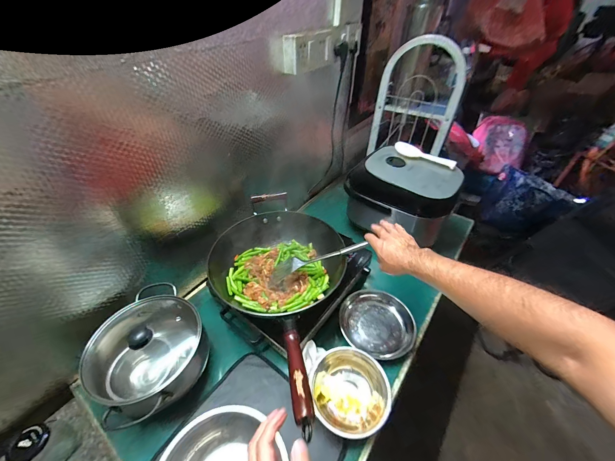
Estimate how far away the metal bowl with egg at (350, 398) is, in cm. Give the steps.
Edge pixels: (349, 346), (349, 439)
True span ~ 19.4 cm
Span in pixels = 439 - 346 = 93 px
Focal length ~ 270 px
Depth = focal length * true span / span in pixels = 270 * 19.4 / 93 = 56.3 cm
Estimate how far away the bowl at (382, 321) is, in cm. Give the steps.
Edge pixels: (339, 325), (416, 325)
True span ~ 19.8 cm
Span in pixels = 416 - 339 = 77 px
Depth = focal length * true span / span in pixels = 270 * 19.8 / 77 = 69.4 cm
